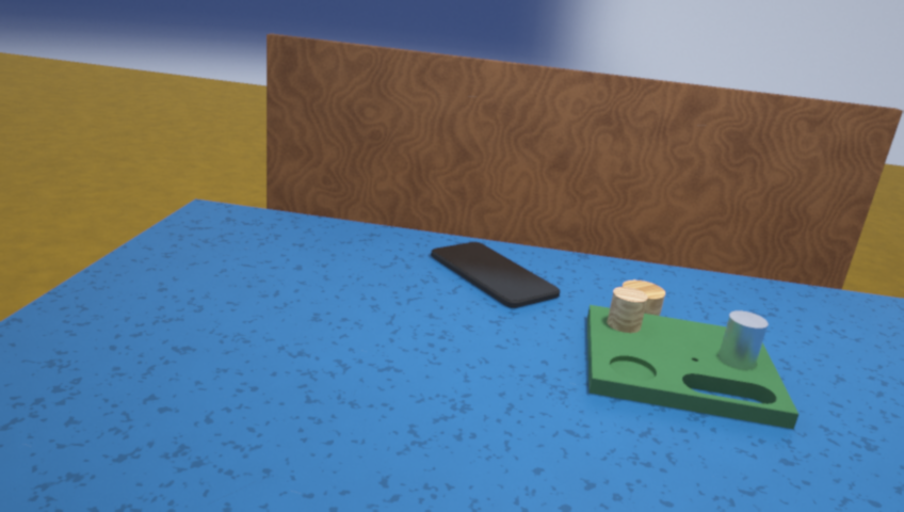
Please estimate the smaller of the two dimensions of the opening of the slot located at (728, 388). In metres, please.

0.029

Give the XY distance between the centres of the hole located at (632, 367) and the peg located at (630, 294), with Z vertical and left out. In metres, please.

0.076

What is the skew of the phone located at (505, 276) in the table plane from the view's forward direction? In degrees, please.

38

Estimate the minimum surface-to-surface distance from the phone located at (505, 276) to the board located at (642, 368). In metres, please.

0.043

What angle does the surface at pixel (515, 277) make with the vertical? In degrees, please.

90

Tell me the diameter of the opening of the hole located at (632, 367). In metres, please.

0.038

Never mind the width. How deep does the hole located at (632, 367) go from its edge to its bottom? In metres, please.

0.005

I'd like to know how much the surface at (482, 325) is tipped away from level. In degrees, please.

0

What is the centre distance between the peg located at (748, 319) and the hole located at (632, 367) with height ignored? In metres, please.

0.100

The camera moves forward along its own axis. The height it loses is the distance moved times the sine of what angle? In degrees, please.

22

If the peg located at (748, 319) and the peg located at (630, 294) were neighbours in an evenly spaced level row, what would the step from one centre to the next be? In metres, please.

0.098

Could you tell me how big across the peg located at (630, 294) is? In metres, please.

0.030

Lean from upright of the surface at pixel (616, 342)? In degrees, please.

90

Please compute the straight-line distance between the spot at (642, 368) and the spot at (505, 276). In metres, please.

0.193

